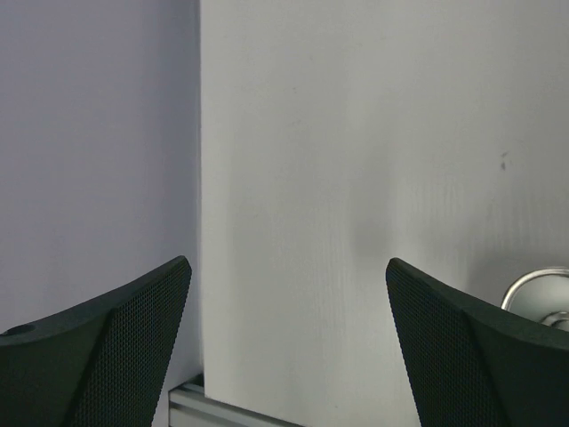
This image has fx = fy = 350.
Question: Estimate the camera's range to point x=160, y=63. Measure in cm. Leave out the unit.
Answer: 38.9

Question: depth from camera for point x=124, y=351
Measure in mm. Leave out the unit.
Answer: 91

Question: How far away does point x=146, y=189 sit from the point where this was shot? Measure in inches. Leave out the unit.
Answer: 14.9

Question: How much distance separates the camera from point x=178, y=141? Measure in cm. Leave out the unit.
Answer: 41.0

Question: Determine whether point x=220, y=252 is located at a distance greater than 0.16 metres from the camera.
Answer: yep

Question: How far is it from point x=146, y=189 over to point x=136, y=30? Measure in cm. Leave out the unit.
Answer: 16.9

